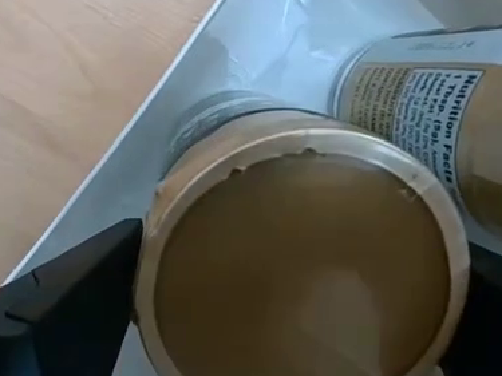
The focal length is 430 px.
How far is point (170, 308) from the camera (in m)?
0.077
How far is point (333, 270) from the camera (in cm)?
7.7
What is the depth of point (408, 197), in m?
0.076
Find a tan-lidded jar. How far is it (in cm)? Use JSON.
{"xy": [303, 270], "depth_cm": 7.7}
